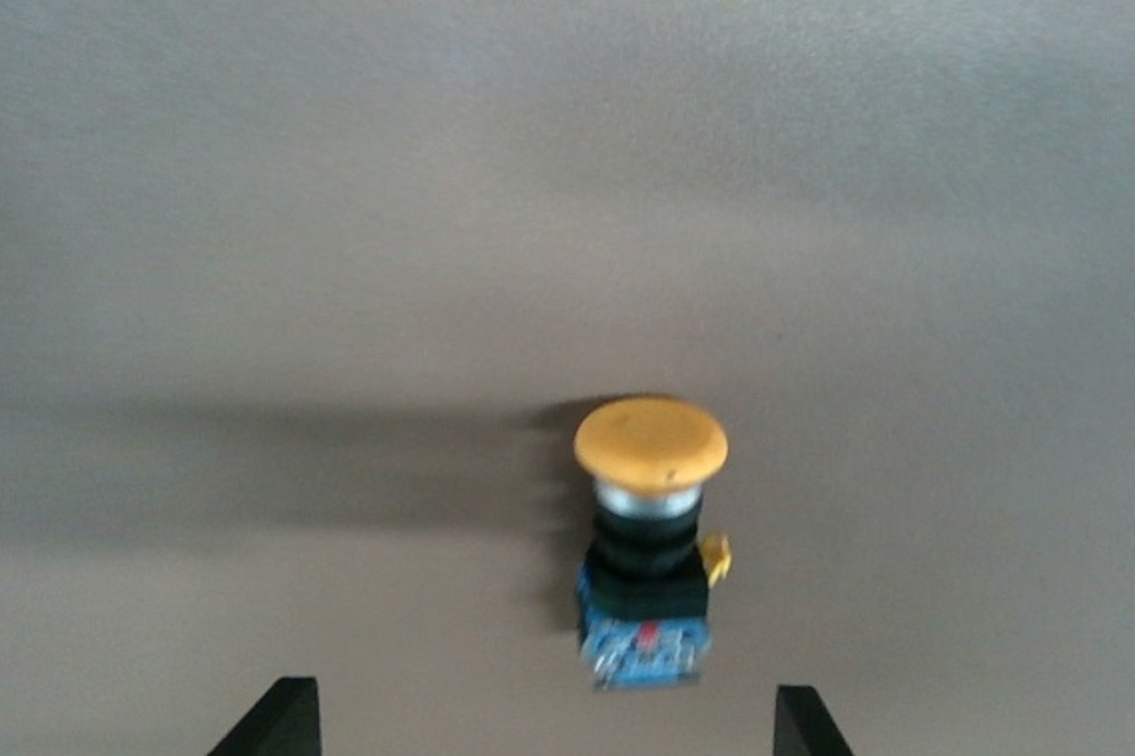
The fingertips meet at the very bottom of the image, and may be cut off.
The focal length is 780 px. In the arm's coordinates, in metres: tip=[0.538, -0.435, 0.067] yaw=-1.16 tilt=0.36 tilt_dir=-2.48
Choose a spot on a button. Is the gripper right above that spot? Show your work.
Button: pixel (647, 545)
Where the gripper would land: (536, 531)
Gap right in the picture ≈ 0.028 m
Gap up in the picture ≈ 0.013 m
Picture right, in the arm's axes = (cos(yaw), sin(yaw)) = (cos(-1.16), sin(-1.16)) = (0.399, -0.917)
Picture up, in the arm's axes = (-sin(yaw), cos(yaw)) = (0.917, 0.399)
Move = gap right × picture right + gap up × picture up = 0.028 × (0.399, -0.917) + 0.013 × (0.917, 0.399) = (0.023, -0.020) m
Target = tip + move = (0.538, -0.435) + (0.023, -0.020) = (0.561, -0.455) m
Distance to move = √(0.023² + (-0.020)²) = 0.030 m
Lined up (within 0.02 m)? 0.030 ≥ 0.02, so no
